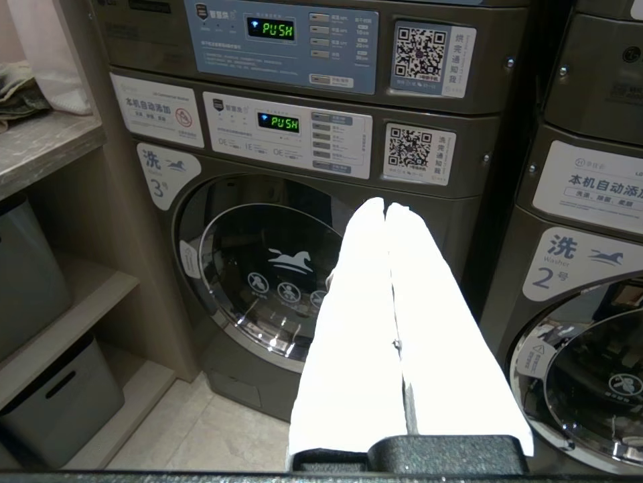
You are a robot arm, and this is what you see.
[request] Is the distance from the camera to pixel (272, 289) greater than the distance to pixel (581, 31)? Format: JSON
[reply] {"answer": true}
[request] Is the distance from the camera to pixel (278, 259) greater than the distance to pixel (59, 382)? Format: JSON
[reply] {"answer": false}
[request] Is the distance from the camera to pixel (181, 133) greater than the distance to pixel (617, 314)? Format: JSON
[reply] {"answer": true}
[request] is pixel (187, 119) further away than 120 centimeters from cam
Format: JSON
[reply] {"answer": false}
